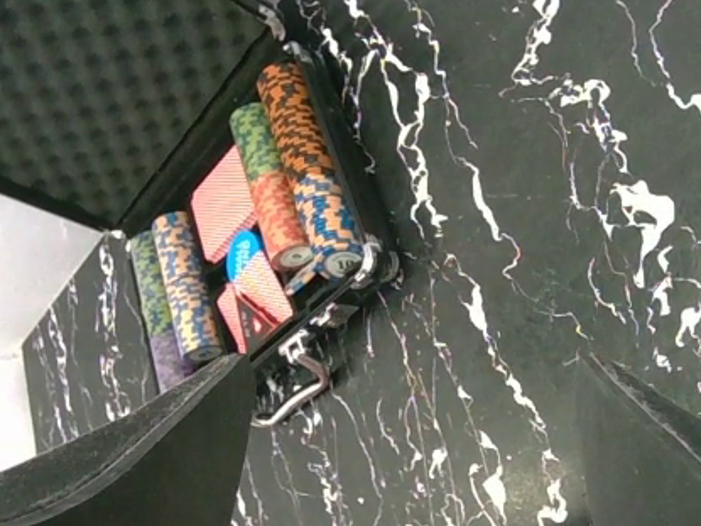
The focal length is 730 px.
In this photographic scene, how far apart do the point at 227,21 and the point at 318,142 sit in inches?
5.08

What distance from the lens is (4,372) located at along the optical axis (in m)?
1.065

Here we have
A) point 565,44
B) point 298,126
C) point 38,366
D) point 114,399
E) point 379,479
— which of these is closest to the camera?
point 565,44

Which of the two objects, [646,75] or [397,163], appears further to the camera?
[397,163]

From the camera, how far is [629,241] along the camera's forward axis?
0.381m

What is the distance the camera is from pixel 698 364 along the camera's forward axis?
1.139 ft

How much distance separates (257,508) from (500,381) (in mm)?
275

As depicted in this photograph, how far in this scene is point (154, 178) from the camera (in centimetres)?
69.7

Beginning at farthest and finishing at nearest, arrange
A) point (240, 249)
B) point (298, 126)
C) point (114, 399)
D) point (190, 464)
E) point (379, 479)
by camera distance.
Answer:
point (114, 399) > point (240, 249) > point (298, 126) > point (379, 479) > point (190, 464)

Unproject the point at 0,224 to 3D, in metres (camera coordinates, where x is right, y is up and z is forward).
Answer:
(-0.373, 0.041, 0.822)

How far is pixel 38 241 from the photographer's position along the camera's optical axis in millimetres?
865

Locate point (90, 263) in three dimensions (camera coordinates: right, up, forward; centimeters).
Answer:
(-30.4, 0.0, 89.4)

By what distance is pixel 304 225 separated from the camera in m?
0.522

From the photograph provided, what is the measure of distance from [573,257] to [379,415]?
186 mm

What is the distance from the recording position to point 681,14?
369mm

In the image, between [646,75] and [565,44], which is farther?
[565,44]

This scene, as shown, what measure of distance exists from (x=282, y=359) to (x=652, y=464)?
1.570ft

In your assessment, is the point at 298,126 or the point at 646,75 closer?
the point at 646,75

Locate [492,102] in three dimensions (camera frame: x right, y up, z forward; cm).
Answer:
(9.1, 10.2, 46.0)

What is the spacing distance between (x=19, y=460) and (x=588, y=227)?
891 mm

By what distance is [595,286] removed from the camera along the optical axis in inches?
15.51

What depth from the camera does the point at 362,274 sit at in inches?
19.09

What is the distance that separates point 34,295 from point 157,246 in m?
0.363
